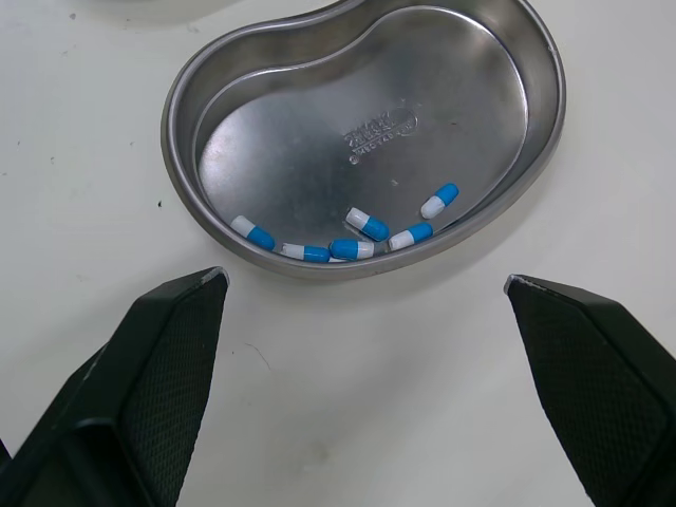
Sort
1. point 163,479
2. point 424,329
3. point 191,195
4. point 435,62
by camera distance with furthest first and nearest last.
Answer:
point 435,62 > point 424,329 > point 191,195 > point 163,479

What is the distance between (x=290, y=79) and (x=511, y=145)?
0.105 meters

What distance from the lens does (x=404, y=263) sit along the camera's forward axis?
0.147 metres

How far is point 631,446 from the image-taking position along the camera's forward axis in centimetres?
6.1

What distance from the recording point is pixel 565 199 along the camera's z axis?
0.186m

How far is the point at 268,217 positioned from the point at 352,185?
38mm

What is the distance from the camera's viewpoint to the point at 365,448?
15.1cm

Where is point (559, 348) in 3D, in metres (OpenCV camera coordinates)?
(0.043, 0.017, 0.079)

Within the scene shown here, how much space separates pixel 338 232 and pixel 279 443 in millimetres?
83

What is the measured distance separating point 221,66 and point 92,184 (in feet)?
0.229

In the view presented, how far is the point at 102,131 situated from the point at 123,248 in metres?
0.051

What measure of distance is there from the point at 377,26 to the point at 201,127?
0.093m

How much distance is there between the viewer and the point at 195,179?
0.154m

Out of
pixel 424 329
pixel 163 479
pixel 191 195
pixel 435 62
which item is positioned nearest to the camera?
pixel 163 479

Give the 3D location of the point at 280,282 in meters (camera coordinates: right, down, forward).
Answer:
(-0.023, 0.010, 0.163)

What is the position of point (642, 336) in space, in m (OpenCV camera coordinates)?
(0.050, 0.013, 0.066)

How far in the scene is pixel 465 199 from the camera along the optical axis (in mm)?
181

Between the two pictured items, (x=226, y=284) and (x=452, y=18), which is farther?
(x=452, y=18)

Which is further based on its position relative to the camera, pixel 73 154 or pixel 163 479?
pixel 73 154

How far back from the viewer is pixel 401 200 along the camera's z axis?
17.9cm

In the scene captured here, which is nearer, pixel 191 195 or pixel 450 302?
pixel 191 195

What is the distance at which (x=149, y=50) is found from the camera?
0.178 metres

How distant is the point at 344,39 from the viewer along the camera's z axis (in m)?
0.180
